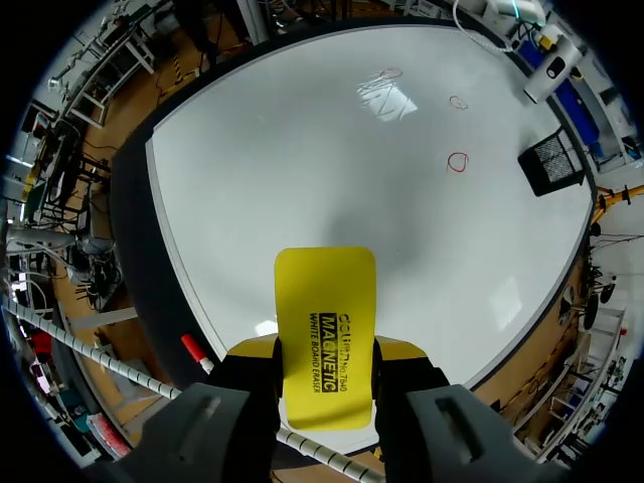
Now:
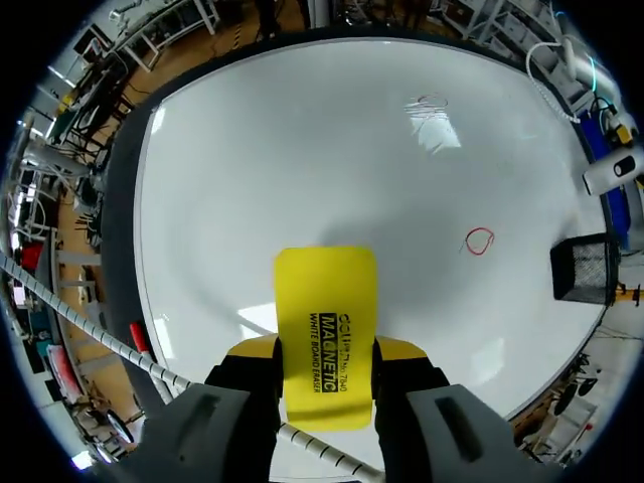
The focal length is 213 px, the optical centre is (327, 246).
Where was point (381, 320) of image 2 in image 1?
[412, 233]
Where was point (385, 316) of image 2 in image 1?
[413, 229]
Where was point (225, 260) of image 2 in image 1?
[274, 227]
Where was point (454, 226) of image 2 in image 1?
[436, 156]
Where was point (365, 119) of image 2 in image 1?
[348, 98]
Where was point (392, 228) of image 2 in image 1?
[395, 166]
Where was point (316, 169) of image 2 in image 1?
[326, 140]
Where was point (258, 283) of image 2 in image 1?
[309, 234]
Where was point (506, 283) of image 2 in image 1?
[490, 187]
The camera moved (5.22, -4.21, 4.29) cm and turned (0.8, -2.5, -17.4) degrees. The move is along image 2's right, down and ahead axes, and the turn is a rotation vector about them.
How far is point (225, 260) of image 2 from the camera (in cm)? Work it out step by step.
In image 1: (274, 227)
Lens distortion: too large to triangulate
Depth ~ 17.0 cm
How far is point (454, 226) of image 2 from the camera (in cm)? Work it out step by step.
In image 1: (436, 156)
Lens distortion: too large to triangulate
Depth ~ 16.3 cm
